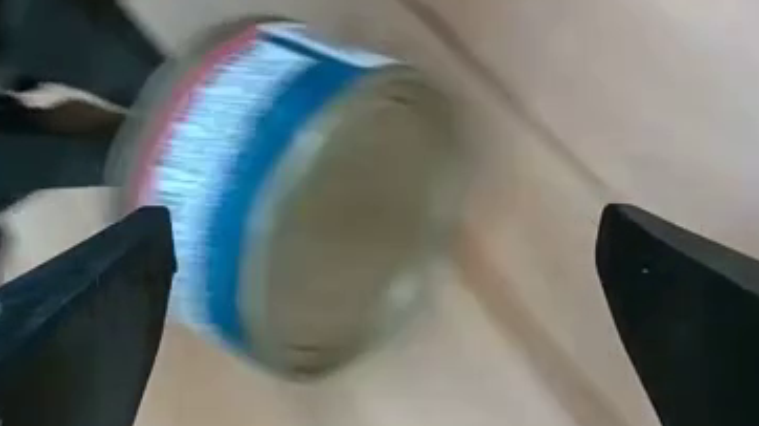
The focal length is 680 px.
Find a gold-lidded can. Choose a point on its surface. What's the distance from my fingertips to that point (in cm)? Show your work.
Where the fingertips would meet: pixel (402, 241), depth ≈ 10.9 cm
Gold-lidded can: pixel (290, 139), depth ≈ 14.1 cm
Forward = object depth − fingertip depth = 14.1 − 10.9 = 3.2 cm
Right of the fingertips ≈ -2.0 cm
Down from the fingertips ≈ -1.5 cm
Total distance = √(forward² + right² + down²) = √(3.2² + (-2.0)² + (-1.5)²) = 4.1 cm
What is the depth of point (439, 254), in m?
0.190
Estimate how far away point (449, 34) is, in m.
0.200
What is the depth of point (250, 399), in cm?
22.9
